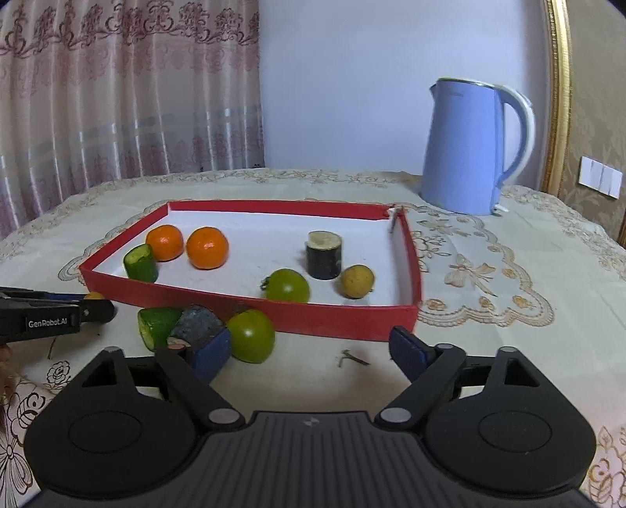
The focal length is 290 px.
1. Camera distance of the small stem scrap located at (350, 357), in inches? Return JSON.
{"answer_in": 7.6}
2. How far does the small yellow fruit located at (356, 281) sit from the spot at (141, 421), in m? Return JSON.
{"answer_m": 0.205}
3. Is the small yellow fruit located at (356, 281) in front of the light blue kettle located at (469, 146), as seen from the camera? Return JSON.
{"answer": true}
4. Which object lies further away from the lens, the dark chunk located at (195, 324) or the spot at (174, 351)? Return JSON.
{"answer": "dark chunk located at (195, 324)"}
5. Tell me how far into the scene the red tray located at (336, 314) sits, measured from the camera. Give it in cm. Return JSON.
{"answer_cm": 19.5}
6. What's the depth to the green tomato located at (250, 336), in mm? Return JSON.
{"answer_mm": 179}
